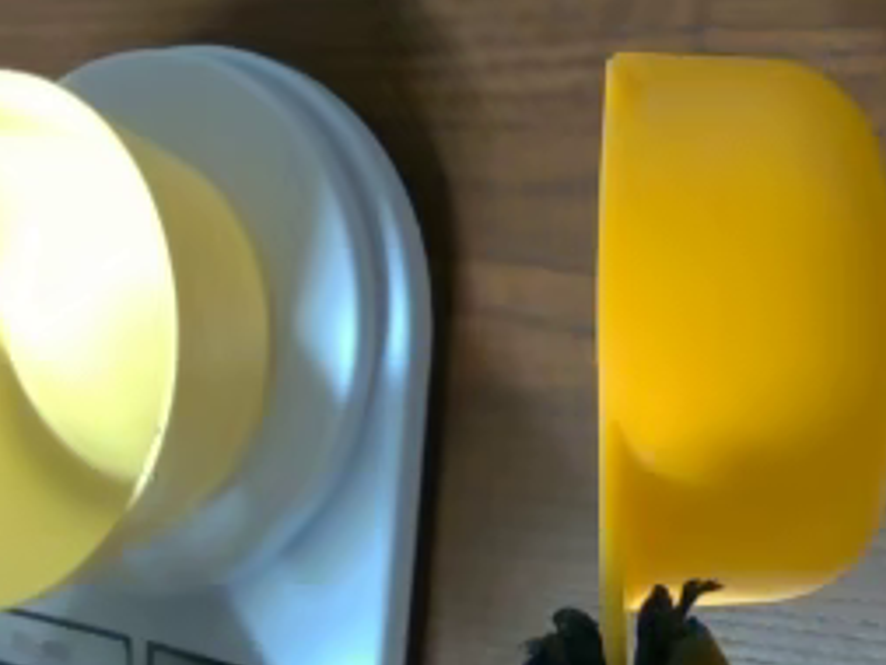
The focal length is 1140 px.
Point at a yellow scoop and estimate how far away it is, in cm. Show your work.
Position in the image: (751, 271)
Edge pixels: (749, 61), (749, 600)
Size in pixels = 600 - 61 = 539 px
Real size ≈ 5.2 cm
Depth = focal length · real size / size in pixels = 1140 · 5.2 / 539 = 11.0 cm
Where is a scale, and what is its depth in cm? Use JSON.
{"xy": [253, 610], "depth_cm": 28.9}
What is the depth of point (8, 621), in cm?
32.5
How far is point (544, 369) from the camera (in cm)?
28.5
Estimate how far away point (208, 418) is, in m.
0.242
